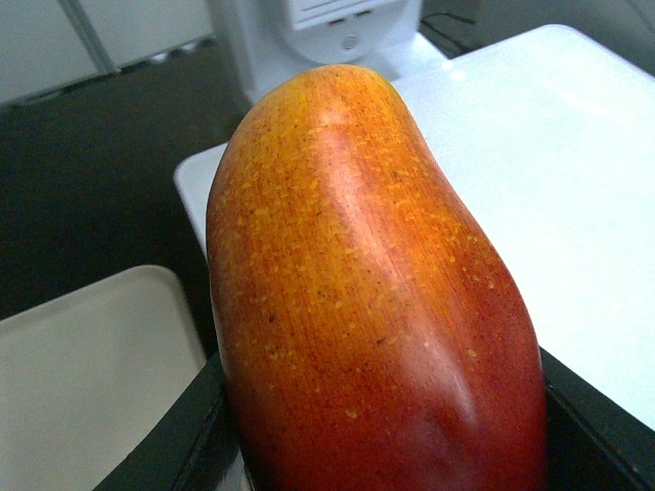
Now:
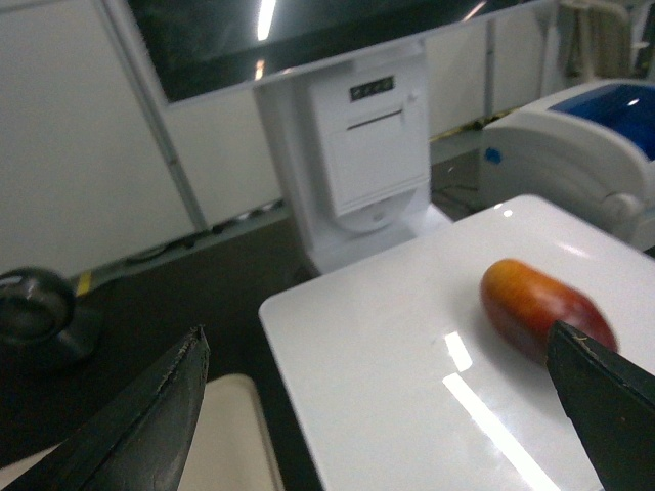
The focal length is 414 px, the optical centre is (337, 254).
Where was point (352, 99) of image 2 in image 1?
out of view
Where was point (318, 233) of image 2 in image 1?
[263, 63]
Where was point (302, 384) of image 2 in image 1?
hidden
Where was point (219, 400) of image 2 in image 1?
[129, 299]
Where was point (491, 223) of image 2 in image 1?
[508, 62]
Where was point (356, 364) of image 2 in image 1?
hidden
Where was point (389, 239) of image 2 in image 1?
hidden
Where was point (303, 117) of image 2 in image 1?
out of view
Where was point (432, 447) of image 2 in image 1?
hidden
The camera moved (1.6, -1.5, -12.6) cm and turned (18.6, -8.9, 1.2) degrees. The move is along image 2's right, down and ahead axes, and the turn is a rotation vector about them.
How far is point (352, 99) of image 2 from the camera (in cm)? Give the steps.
Same point in image 1: out of view, so can't triangulate
Depth ≈ 39.7 cm
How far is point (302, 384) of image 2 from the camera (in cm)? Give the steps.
Same point in image 1: hidden, so can't triangulate
Depth ≈ 34.4 cm
